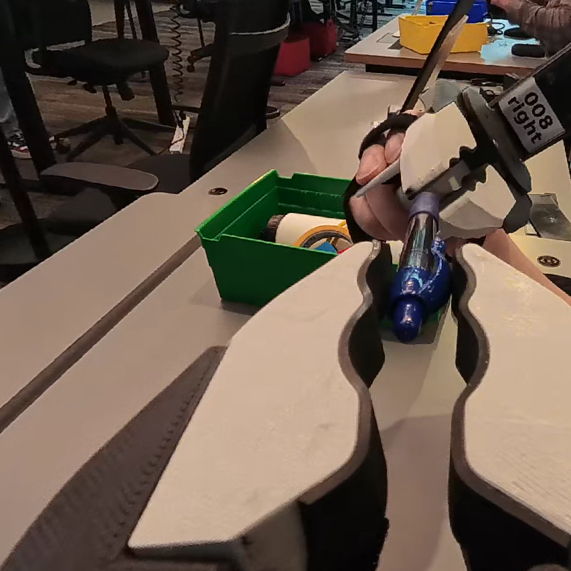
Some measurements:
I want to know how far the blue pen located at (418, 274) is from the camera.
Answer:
Around 13.0 cm.
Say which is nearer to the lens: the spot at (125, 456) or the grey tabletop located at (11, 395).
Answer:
The spot at (125, 456), by the look of it.
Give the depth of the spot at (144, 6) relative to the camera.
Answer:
Maybe 320.4 cm.
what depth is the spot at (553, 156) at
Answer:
Around 118.0 cm.
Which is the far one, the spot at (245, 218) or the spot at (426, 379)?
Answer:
It would be the spot at (245, 218).
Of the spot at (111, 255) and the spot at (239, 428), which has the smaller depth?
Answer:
Looks like the spot at (239, 428).
